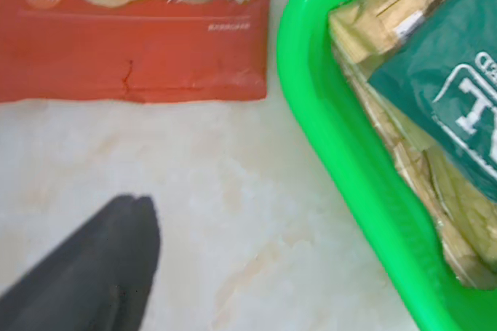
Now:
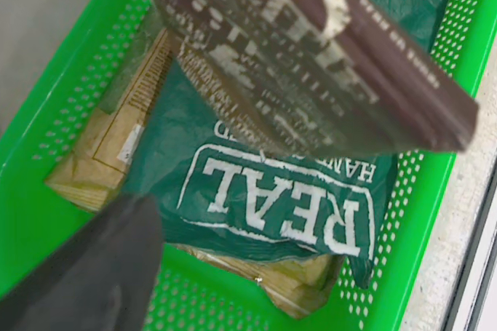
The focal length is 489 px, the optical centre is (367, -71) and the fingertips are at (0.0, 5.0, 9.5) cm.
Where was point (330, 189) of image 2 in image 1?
out of view
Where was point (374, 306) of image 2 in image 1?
out of view
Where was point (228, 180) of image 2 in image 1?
[481, 107]
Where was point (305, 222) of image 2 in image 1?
out of view
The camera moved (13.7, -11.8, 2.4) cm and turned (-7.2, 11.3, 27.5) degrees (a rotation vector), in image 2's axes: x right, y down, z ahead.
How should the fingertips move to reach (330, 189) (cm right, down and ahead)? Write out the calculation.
Same point in image 1: out of view, so can't triangulate
Estimated depth ≈ 32.4 cm
Right of the camera ≈ -2.5 cm
Down from the camera ≈ 16.1 cm
From the fingertips = (right, down, depth) - fingertips = (-2.5, 16.1, 32.4) - (0.0, 5.0, 9.5) = (-2.5, 11.1, 22.9) cm
Would closing now pinch that exact spot? no
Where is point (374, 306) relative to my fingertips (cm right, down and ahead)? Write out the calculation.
Same point in image 1: out of view, so can't triangulate
Estimated depth ≈ 30.2 cm
Right of the camera ≈ 0.3 cm
Down from the camera ≈ 21.8 cm
From the fingertips = (right, down, depth) - fingertips = (0.3, 21.8, 30.2) - (0.0, 5.0, 9.5) = (0.3, 16.8, 20.7) cm
Would closing now pinch that exact spot? no
